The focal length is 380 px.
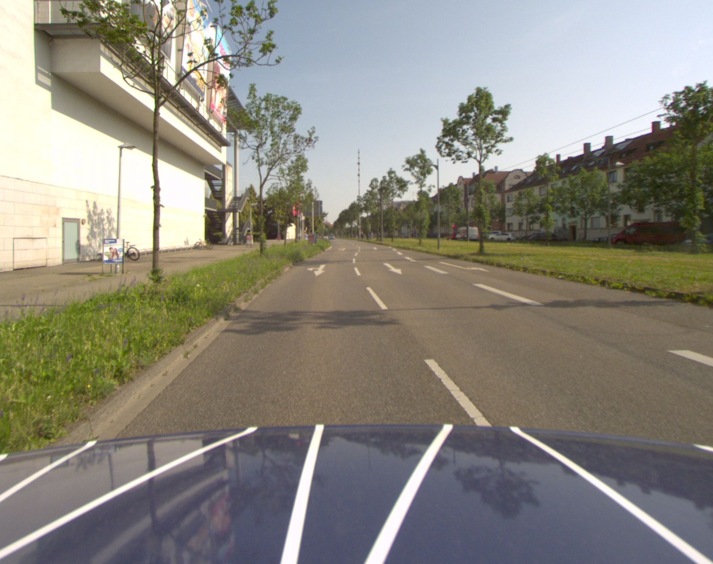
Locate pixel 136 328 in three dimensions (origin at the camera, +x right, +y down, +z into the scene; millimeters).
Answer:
(-3052, 636, 5064)

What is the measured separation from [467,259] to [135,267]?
16.0 meters

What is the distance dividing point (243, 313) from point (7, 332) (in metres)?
3.93

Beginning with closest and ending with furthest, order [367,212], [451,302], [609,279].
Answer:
[451,302] → [609,279] → [367,212]

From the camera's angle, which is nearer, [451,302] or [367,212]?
[451,302]

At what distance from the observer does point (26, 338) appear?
4.53 meters

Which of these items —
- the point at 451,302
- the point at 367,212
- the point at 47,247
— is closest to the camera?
the point at 451,302

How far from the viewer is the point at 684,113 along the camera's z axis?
68.5 ft

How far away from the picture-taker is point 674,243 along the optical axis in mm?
37677

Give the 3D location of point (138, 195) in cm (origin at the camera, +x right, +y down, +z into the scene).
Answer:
(-1409, -549, 2267)

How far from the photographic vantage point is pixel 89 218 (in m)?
17.8

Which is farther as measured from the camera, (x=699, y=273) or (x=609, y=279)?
(x=699, y=273)

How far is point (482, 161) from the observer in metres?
20.3

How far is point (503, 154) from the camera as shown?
20627 mm

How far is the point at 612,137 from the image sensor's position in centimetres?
5993

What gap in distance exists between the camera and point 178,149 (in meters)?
28.8

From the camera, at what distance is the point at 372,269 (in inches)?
672

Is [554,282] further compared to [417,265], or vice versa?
[417,265]

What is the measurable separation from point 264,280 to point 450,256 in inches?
512

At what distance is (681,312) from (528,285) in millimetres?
3903

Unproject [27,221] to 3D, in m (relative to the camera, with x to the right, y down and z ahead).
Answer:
(-13.26, -2.39, 13.85)

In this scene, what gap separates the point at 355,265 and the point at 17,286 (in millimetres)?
13366

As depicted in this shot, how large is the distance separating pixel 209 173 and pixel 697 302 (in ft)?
133
